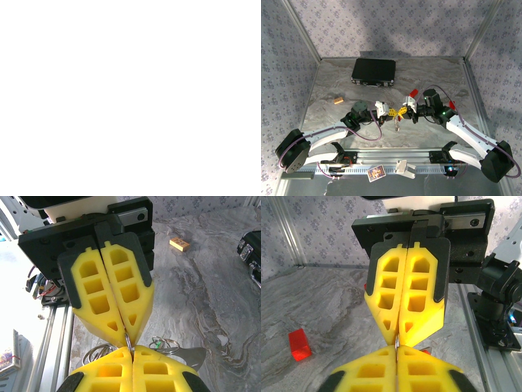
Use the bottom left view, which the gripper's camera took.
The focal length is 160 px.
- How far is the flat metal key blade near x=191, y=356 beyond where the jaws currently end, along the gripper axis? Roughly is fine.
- 13 centimeters from the fingertips.
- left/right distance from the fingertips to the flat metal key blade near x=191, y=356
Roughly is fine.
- Close to 10 centimeters to the right.
